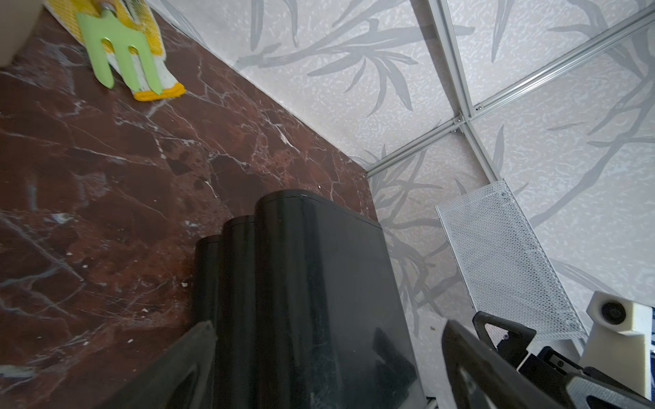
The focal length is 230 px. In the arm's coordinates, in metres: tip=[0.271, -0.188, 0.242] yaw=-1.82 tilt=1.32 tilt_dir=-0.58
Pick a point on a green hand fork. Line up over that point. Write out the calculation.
Green hand fork: at (99, 29)
Spot straight below the gripper: (125, 372)
Gap right in the image ≈ -0.186 m
Gap up in the image ≈ 0.316 m
Image right, in the arm's axes = (cos(yaw), sin(yaw)) = (cos(-1.82), sin(-1.82)) = (-0.247, -0.969)
Image up, in the arm's axes = (-sin(yaw), cos(yaw)) = (0.969, -0.247)
Move = gap right · image right + gap up · image up = -0.186 · (-0.247, -0.969) + 0.316 · (0.969, -0.247) = (0.352, 0.102) m
New position = tip + move = (0.271, -0.188) + (0.352, 0.102) = (0.623, -0.086) m
Distance to move = √(0.352² + 0.102²) = 0.366 m
Lined up already (within 0.02 m)? 0.366 ≥ 0.02, so no
